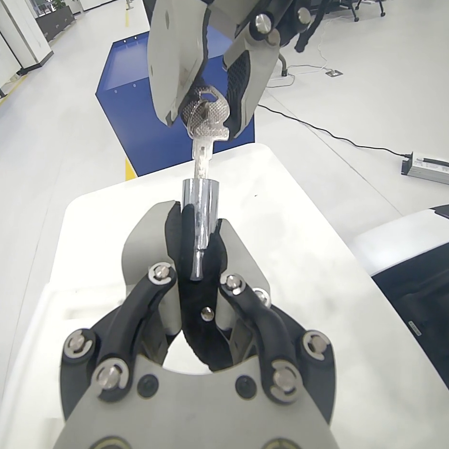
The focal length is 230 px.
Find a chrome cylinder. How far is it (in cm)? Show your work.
Pixel: (201, 193)
Edge pixels: (196, 280), (201, 178)
Span in the image = √((201 − 196)² + (280 − 178)²) = 102 px
Actual span ≈ 4.9 cm
Depth = focal length × actual span ÷ span in the image = 230 × 4.9 ÷ 102 = 11.0 cm
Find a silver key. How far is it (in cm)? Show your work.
Pixel: (205, 115)
Edge pixels: (187, 132), (229, 132)
Span in the image = 229 − 187 = 42 px
Actual span ≈ 2.2 cm
Depth = focal length × actual span ÷ span in the image = 230 × 2.2 ÷ 42 = 12.0 cm
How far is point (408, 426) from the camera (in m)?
0.243
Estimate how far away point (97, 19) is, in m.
5.481
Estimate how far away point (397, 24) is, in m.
2.617
